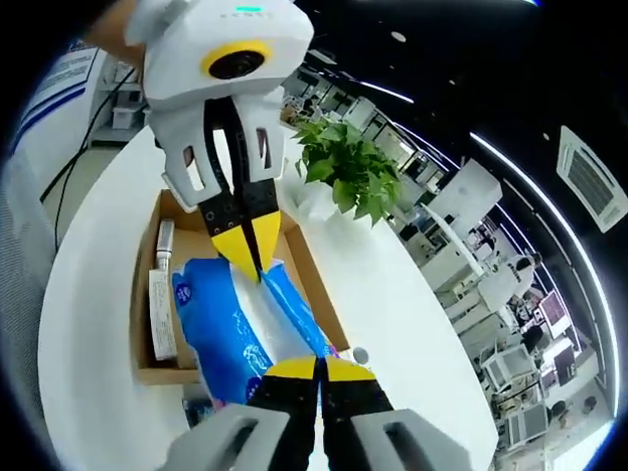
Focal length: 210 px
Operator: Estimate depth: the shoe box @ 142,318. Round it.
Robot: It's 0.17 metres away.
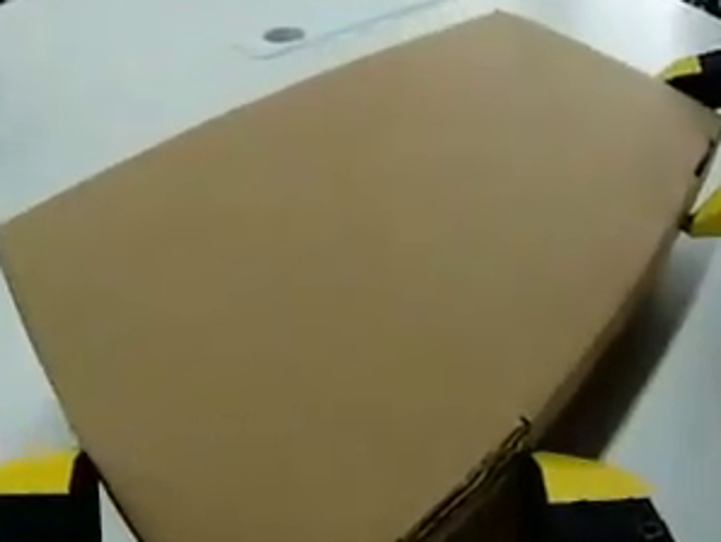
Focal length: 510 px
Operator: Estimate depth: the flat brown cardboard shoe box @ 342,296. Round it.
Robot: It's 0.13 metres away.
